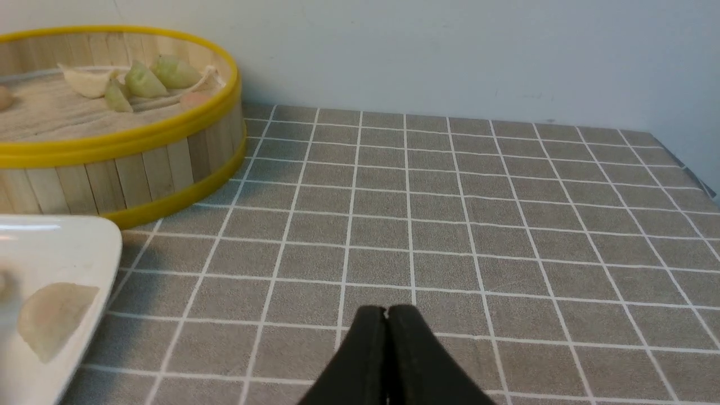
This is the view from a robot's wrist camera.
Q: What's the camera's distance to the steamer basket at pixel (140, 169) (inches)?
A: Its depth is about 13.4 inches.
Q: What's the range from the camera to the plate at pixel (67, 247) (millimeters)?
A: 326 millimeters, roughly.
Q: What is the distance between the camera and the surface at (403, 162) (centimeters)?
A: 45.6 centimeters from the camera.
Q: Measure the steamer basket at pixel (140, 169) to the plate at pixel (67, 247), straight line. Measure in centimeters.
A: Around 6.6 centimeters, point to point.
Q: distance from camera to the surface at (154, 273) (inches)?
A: Estimated at 12.8 inches.
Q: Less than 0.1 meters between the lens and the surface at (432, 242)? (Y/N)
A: N
